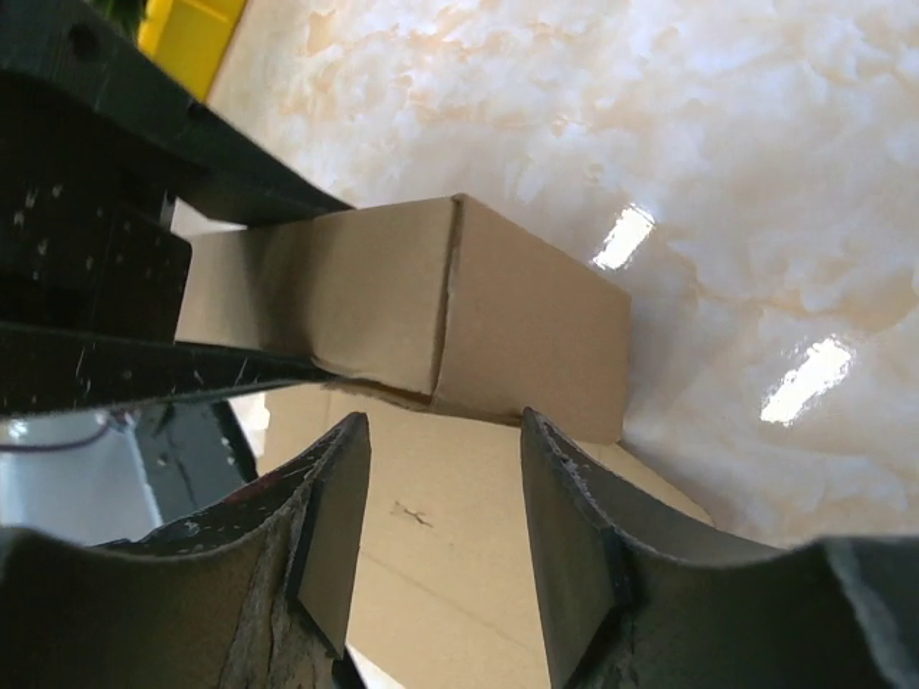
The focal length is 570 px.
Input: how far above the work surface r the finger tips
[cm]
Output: 8.4
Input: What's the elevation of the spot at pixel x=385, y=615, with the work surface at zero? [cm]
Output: 0.0
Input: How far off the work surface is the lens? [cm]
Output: 19.5
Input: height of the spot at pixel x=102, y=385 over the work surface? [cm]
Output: 14.9
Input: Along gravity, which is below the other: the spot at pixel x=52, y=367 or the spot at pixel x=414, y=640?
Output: spot at pixel x=414, y=640
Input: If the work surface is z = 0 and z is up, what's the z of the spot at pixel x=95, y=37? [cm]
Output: 16.1
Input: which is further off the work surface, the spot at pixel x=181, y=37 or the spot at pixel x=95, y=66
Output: spot at pixel x=95, y=66
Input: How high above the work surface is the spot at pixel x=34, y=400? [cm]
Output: 16.4
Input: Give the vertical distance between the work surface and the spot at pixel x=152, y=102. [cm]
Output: 14.6
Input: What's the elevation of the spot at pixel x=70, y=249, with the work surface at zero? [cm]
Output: 15.5
